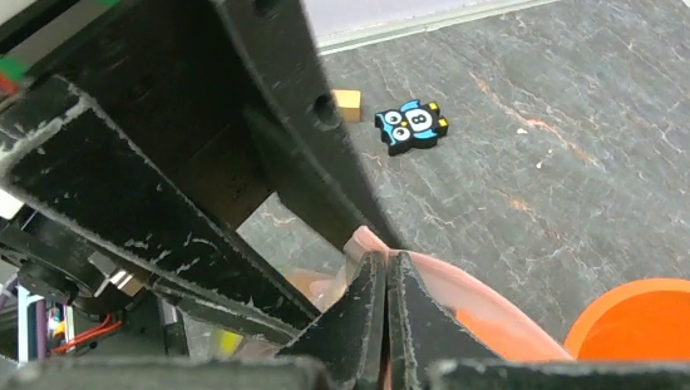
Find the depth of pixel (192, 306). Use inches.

The distance between the lens and pixel (192, 306) is 7.0 in.

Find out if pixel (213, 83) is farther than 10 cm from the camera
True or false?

True.

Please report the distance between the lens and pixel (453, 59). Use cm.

Along the camera's viewing axis, pixel (453, 59) is 64.1 cm out.

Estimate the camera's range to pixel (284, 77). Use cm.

From the lens, pixel (284, 77) is about 13.1 cm away.

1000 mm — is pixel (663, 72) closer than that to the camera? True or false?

True.

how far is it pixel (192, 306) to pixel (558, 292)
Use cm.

Pixel (558, 292) lies at a distance from pixel (192, 306) of about 39.0 cm.

